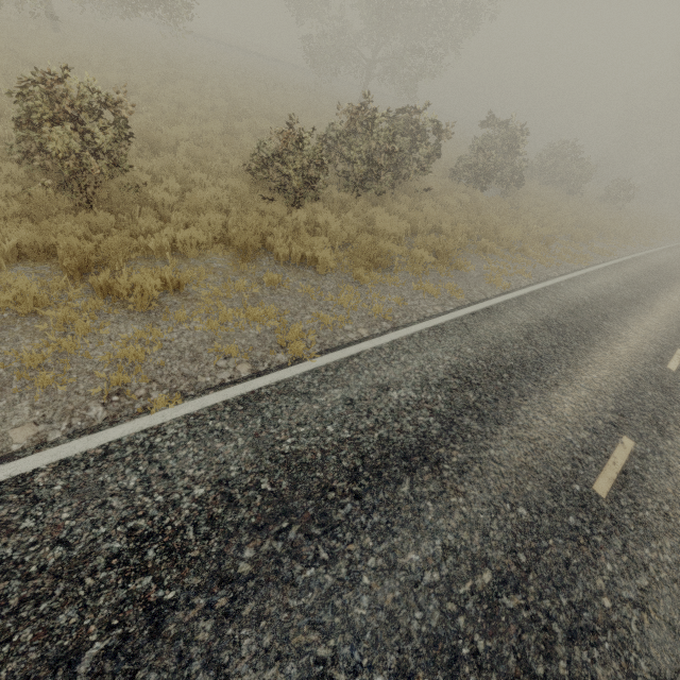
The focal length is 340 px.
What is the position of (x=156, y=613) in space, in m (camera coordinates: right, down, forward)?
(-1.36, 2.03, 2.53)

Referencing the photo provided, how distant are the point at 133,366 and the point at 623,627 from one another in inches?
239

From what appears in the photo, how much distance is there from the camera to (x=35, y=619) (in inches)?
92.4

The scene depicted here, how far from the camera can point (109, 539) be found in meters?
2.80

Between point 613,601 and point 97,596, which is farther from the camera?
point 613,601

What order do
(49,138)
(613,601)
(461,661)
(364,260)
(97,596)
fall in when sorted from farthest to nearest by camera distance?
(364,260), (49,138), (613,601), (461,661), (97,596)

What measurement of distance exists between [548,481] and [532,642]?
1957mm

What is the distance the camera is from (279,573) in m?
2.92

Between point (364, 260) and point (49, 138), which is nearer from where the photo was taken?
point (49, 138)

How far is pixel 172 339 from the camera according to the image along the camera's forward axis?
15.8 feet

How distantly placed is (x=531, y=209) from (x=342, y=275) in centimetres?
1636

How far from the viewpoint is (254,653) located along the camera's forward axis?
8.20 ft

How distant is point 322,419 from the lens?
429 cm

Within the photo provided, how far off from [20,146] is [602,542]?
38.0 ft

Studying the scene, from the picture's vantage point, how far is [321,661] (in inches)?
101

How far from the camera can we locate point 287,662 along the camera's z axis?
8.24ft

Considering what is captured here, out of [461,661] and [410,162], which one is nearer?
[461,661]

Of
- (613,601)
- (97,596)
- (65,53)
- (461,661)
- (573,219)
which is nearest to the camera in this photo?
(97,596)

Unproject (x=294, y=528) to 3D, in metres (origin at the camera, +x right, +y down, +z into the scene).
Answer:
(-0.43, 1.79, 3.22)

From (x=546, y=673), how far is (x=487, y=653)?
1.80 feet

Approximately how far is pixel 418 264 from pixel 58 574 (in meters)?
8.21

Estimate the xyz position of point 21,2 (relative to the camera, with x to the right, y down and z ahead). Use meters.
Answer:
(-12.89, -13.67, 13.77)
